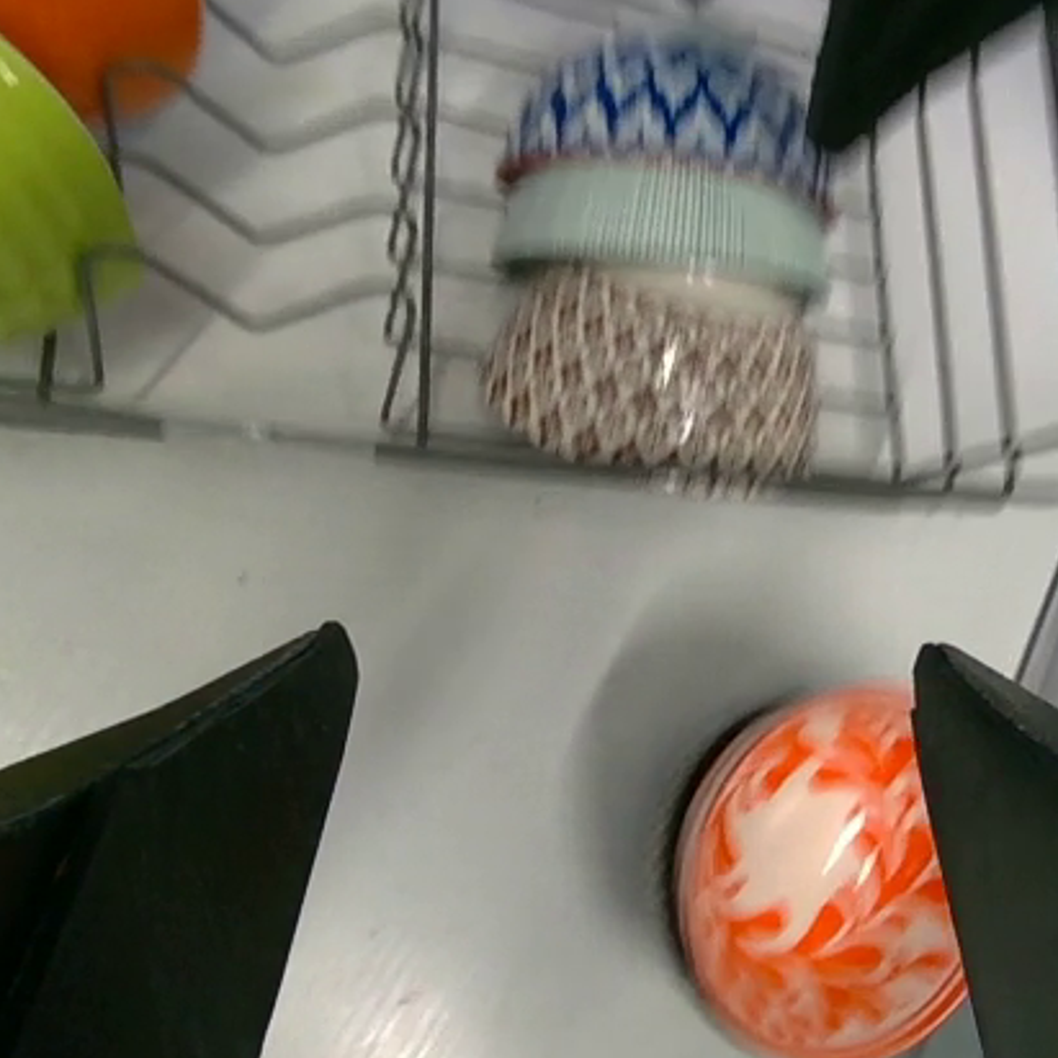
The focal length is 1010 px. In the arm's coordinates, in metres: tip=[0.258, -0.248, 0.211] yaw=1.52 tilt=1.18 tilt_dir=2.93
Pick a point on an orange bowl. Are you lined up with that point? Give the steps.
Orange bowl: pixel (819, 948)
Where the gripper would land if lowered vertically: (423, 746)
Error right in the picture ≈ 0.114 m
Error up in the picture ≈ -0.060 m
Picture right, in the arm's axes = (cos(yaw), sin(yaw)) = (cos(1.52), sin(1.52)) = (0.051, 0.999)
Picture up, in the arm's axes = (-sin(yaw), cos(yaw)) = (-0.999, 0.051)
Move = error right × picture right + error up × picture up = 0.114 × (0.051, 0.999) + (-0.060) × (-0.999, 0.051) = (0.066, 0.111) m
New position = tip + move = (0.258, -0.248) + (0.066, 0.111) = (0.324, -0.137) m
Length of the move = √(0.066² + 0.111²) = 0.129 m
Lined up (within 0.02 m)? 0.129 ≥ 0.02, so no
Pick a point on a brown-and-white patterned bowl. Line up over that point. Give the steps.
Brown-and-white patterned bowl: pixel (619, 374)
Where the gripper would land if lowered vertically: (423, 746)
Error right in the picture ≈ 0.032 m
Error up in the picture ≈ 0.098 m
Picture right, in the arm's axes = (cos(yaw), sin(yaw)) = (cos(1.52), sin(1.52)) = (0.051, 0.999)
Picture up, in the arm's axes = (-sin(yaw), cos(yaw)) = (-0.999, 0.051)
Move = error right × picture right + error up × picture up = 0.032 × (0.051, 0.999) + 0.098 × (-0.999, 0.051) = (-0.096, 0.037) m
New position = tip + move = (0.258, -0.248) + (-0.096, 0.037) = (0.162, -0.211) m
Length of the move = √((-0.096)² + 0.037²) = 0.103 m
Lined up before moving (within 0.02 m)? 0.103 ≥ 0.02, so no
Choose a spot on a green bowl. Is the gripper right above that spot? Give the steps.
Green bowl: pixel (665, 214)
Where the gripper would land if lowered vertically: (423, 746)
Error right in the picture ≈ 0.039 m
Error up in the picture ≈ 0.141 m
Picture right, in the arm's axes = (cos(yaw), sin(yaw)) = (cos(1.52), sin(1.52)) = (0.051, 0.999)
Picture up, in the arm's axes = (-sin(yaw), cos(yaw)) = (-0.999, 0.051)
Move = error right × picture right + error up × picture up = 0.039 × (0.051, 0.999) + 0.141 × (-0.999, 0.051) = (-0.139, 0.046) m
New position = tip + move = (0.258, -0.248) + (-0.139, 0.046) = (0.119, -0.202) m
Length of the move = √((-0.139)² + 0.046²) = 0.146 m
Lined up (within 0.02 m)? 0.146 ≥ 0.02, so no
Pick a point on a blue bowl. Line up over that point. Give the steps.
Blue bowl: pixel (693, 96)
Where the gripper would land if lowered vertically: (423, 746)
Error right in the picture ≈ 0.044 m
Error up in the picture ≈ 0.176 m
Picture right, in the arm's axes = (cos(yaw), sin(yaw)) = (cos(1.52), sin(1.52)) = (0.051, 0.999)
Picture up, in the arm's axes = (-sin(yaw), cos(yaw)) = (-0.999, 0.051)
Move = error right × picture right + error up × picture up = 0.044 × (0.051, 0.999) + 0.176 × (-0.999, 0.051) = (-0.174, 0.053) m
New position = tip + move = (0.258, -0.248) + (-0.174, 0.053) = (0.084, -0.195) m
Length of the move = √((-0.174)² + 0.053²) = 0.182 m
Lined up before moving (within 0.02 m)? 0.182 ≥ 0.02, so no
